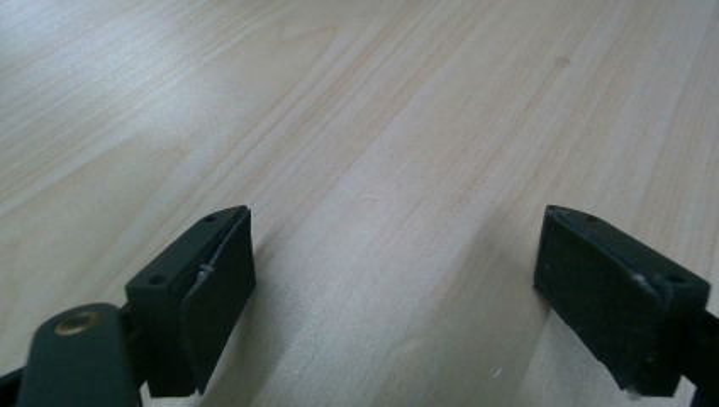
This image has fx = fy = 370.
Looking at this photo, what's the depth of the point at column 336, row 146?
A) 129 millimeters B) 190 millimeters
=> A
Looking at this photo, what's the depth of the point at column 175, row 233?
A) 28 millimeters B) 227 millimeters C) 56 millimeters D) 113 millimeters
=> D
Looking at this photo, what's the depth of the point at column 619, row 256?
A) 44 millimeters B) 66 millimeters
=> B
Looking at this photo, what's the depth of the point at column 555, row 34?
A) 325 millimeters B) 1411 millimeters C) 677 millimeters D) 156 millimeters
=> D
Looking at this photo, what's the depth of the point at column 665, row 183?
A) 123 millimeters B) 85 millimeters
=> A
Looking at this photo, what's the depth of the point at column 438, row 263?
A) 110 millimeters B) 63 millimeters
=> A
